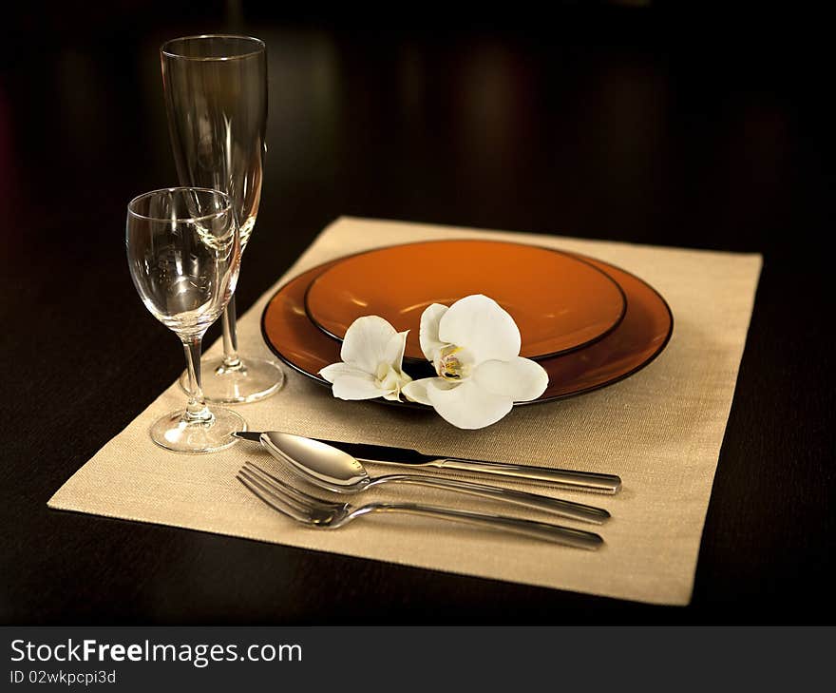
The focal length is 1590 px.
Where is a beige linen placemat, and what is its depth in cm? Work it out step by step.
Position in the image: (550, 434)
Opposite edges: (48, 503), (727, 412)
Apparent span = sqrt((727 - 48)^2 + (503 - 412)^2) = 685 px
Physical span: about 39.3 cm
Depth = focal length * physical span / apparent span = 1590 * 39.3 / 685 = 91.2 cm
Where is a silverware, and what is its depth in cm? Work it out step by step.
Position in the image: (466, 465)
Opposite edges: (233, 433), (620, 485)
Apparent span = sqrt((620 - 233)^2 + (485 - 433)^2) = 390 px
Physical span: about 21.6 cm
Depth = focal length * physical span / apparent span = 1590 * 21.6 / 390 = 88.1 cm
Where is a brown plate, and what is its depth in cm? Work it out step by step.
Position in the image: (560, 370)
Opposite edges: (261, 330), (666, 341)
Apparent span = sqrt((666 - 261)^2 + (341 - 330)^2) = 405 px
Physical span: about 25.4 cm
Depth = focal length * physical span / apparent span = 1590 * 25.4 / 405 = 99.7 cm
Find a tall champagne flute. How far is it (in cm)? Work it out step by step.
Position in the image: (222, 163)
Opposite edges: (211, 35), (242, 400)
Apparent span = sqrt((242 - 211)^2 + (400 - 35)^2) = 366 px
Physical span: about 21.7 cm
Depth = focal length * physical span / apparent span = 1590 * 21.7 / 366 = 94.3 cm
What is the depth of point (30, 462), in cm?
91.0
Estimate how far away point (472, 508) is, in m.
0.855
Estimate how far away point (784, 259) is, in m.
1.243
